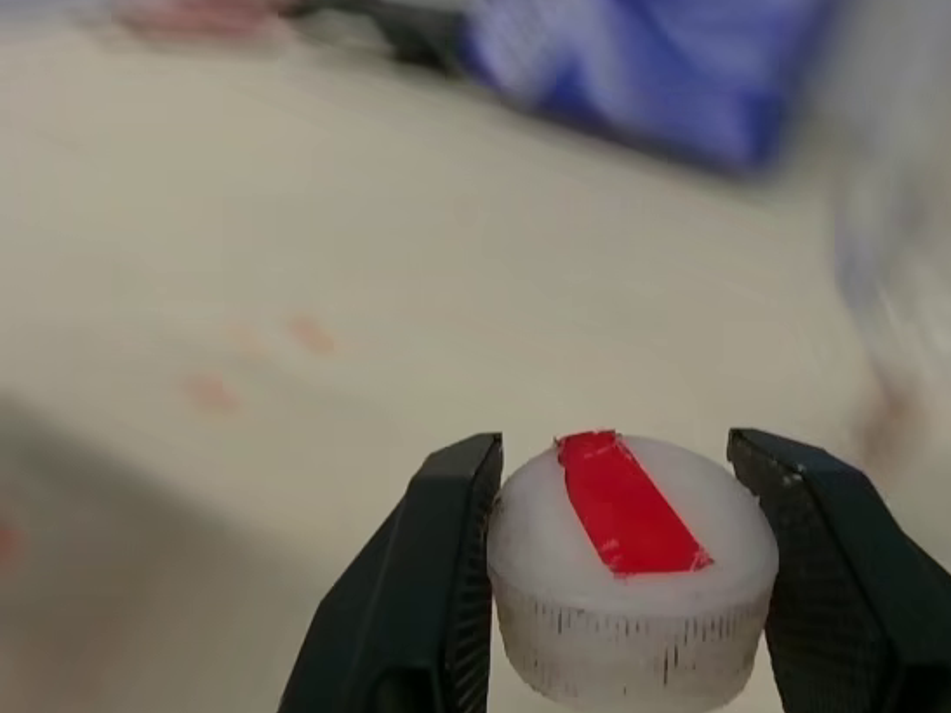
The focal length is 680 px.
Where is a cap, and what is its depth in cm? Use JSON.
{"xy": [630, 567], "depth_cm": 7.3}
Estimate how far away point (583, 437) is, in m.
0.091
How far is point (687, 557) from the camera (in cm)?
7.4
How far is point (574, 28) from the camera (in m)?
0.516
